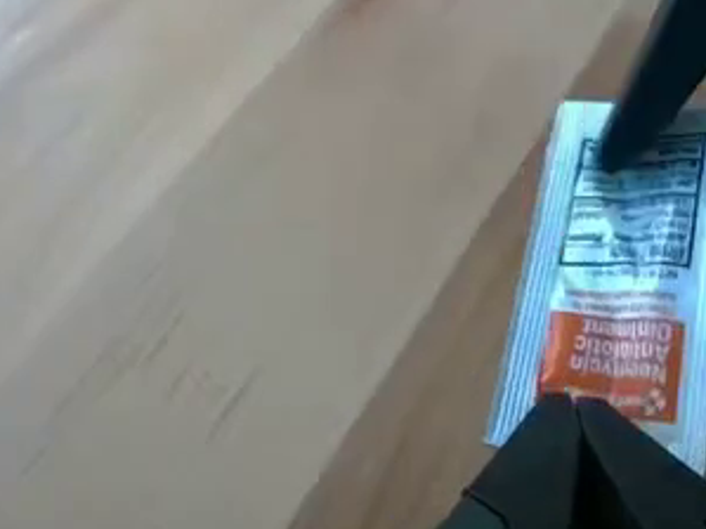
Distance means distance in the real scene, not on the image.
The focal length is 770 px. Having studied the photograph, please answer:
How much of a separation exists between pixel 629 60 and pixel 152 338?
8.7cm

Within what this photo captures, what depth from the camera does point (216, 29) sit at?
0.13m

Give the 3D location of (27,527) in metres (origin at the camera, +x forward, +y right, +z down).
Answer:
(0.091, -0.035, 0.029)

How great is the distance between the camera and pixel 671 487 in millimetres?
71

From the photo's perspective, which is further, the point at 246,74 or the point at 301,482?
the point at 246,74

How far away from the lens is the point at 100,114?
12.2 centimetres

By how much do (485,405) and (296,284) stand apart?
0.03 meters

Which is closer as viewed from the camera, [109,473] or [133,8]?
[109,473]

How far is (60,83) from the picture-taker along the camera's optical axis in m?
0.12

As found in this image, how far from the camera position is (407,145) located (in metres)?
0.12

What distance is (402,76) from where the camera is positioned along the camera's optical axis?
0.407ft

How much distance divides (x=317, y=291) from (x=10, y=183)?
4.5 centimetres

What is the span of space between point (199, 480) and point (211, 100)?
0.190 ft

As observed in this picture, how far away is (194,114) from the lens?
0.399 ft

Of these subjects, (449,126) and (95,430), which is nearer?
(95,430)

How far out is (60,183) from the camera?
117 millimetres

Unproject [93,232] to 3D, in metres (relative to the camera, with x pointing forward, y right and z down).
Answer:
(0.113, -0.034, -0.004)

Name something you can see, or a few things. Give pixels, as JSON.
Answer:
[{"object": "packet", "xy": [615, 284]}]
